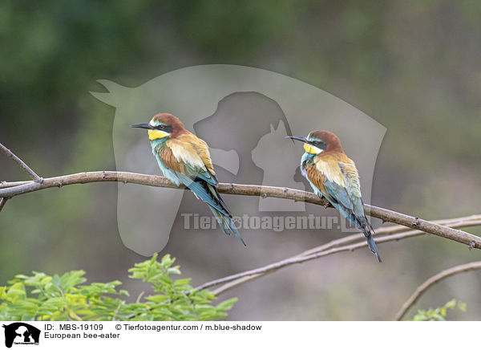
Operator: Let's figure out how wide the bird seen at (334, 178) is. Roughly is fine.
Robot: My estimate is 7 cm.
